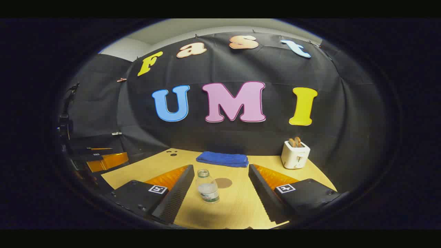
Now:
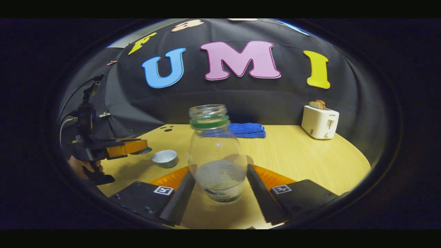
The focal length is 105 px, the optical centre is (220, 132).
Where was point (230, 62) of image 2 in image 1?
[225, 107]
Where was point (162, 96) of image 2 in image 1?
[170, 128]
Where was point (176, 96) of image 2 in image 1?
[181, 129]
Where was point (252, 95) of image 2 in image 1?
[240, 134]
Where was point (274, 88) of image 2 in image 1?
[259, 128]
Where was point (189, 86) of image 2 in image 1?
[192, 123]
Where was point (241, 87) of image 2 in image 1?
[233, 128]
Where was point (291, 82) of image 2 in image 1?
[275, 122]
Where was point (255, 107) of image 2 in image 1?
[243, 143]
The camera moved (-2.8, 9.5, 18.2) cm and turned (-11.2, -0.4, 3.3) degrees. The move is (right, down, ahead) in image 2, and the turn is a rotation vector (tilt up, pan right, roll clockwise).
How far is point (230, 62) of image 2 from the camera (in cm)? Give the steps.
Same point in image 1: (225, 107)
Lens distortion: too large to triangulate
Depth by eye ~ 38.8 cm
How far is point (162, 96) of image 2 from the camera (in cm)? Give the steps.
Same point in image 1: (170, 128)
Lens distortion: too large to triangulate
Depth by eye ~ 56.7 cm
